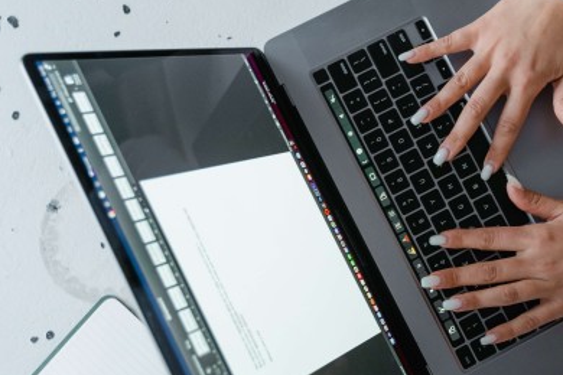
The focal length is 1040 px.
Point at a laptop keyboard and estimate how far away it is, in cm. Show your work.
Position in the image: (415, 176)
Opposite edges: (368, 46), (495, 352)
Span in the image = √((495 - 368)² + (352 - 46)²) = 331 px
Actual span ≈ 25.5 cm
Distance from the camera = focal length · actual span / span in the image = 1040 · 25.5 / 331 = 80.1 cm
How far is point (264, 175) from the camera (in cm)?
72.5
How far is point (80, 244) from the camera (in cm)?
79.8
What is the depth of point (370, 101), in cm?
80.0
